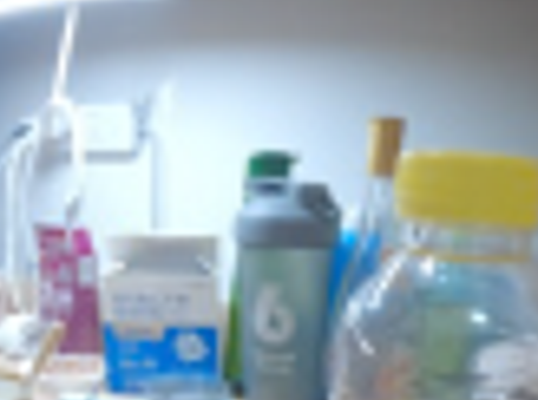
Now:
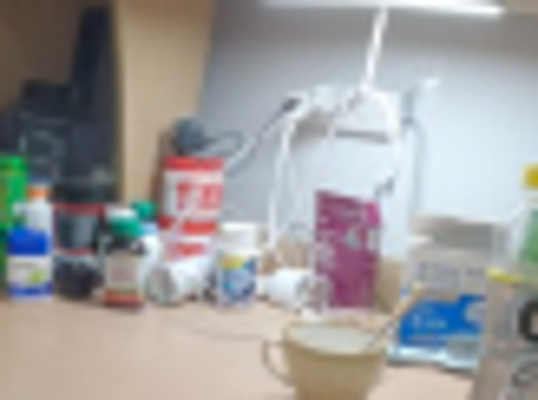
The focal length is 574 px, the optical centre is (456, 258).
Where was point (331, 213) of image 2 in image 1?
[48, 246]
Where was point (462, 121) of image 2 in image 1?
[196, 124]
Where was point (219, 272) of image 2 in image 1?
out of view
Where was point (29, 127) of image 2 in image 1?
out of view
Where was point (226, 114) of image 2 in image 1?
out of view
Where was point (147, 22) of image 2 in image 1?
out of view
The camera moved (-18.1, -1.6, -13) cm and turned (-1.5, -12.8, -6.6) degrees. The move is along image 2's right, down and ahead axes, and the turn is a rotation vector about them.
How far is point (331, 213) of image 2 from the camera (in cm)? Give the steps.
In image 1: (48, 246)
Lens distortion: too large to triangulate
Depth by eye ≈ 79.5 cm
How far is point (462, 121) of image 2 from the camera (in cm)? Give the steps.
In image 1: (196, 124)
Lens distortion: too large to triangulate
Depth by eye ≈ 91.9 cm
